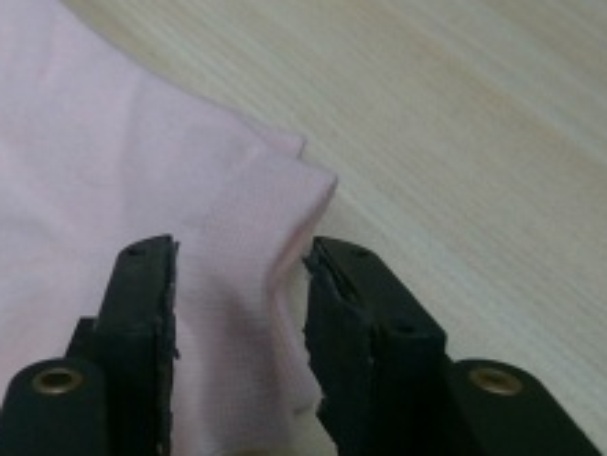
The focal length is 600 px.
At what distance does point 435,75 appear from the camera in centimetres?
16.9

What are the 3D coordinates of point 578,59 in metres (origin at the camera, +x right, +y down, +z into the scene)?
(0.072, -0.045, 0.176)

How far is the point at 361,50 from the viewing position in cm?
17.0

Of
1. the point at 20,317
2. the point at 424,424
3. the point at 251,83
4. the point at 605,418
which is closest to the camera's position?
the point at 424,424

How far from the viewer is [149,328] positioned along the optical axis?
0.070 meters

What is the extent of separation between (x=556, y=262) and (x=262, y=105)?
0.264 ft

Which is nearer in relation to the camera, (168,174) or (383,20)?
(168,174)

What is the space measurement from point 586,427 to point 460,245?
0.152ft

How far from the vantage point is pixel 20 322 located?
106mm

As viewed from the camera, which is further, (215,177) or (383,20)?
(383,20)

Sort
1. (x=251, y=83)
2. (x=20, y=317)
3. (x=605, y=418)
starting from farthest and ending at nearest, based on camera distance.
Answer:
1. (x=251, y=83)
2. (x=605, y=418)
3. (x=20, y=317)

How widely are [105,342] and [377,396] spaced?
0.111 ft

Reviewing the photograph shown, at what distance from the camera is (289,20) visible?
6.74 inches

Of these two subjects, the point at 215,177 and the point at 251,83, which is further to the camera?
the point at 251,83

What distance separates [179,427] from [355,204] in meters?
0.073

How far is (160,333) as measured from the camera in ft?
0.236

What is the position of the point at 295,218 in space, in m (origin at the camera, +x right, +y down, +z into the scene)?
(-0.002, -0.002, 0.116)

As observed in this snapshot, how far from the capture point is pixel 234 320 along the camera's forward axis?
107mm

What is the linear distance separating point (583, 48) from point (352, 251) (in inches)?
4.59

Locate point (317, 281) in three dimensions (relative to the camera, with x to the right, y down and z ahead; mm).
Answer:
(2, 8, 92)

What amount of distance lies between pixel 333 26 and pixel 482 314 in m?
0.087

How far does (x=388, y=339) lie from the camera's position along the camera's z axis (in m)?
0.074

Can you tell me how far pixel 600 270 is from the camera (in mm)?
153
